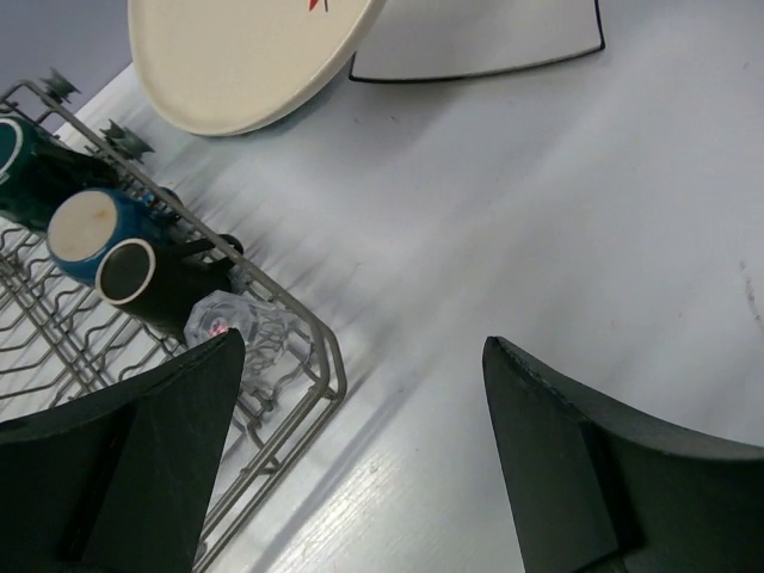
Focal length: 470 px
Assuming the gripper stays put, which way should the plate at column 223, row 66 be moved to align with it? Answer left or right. right
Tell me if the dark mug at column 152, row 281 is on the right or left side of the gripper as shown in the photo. left
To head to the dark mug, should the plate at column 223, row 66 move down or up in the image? down
